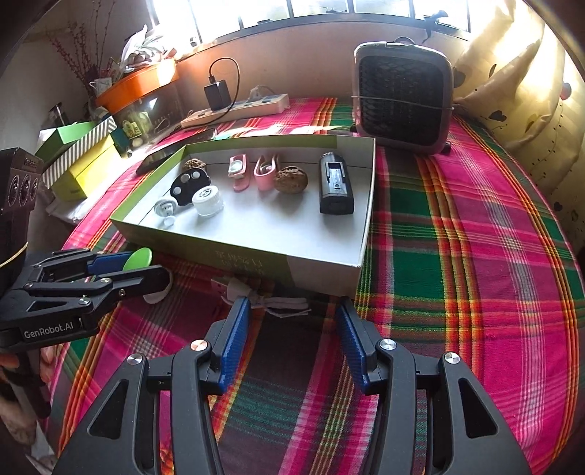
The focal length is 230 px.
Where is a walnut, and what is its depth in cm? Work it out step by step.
Location: (291, 180)
Edges: (274, 179), (308, 179)
Apparent size = 308 − 274 = 34 px
Real size ≈ 2.9 cm
Depth = focal length × real size ÷ apparent size = 230 × 2.9 ÷ 34 = 19.6 cm
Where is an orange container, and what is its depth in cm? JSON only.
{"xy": [155, 76], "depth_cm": 38.7}
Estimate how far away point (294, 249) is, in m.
0.161
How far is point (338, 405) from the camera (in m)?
0.093
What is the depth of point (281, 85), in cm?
46.2
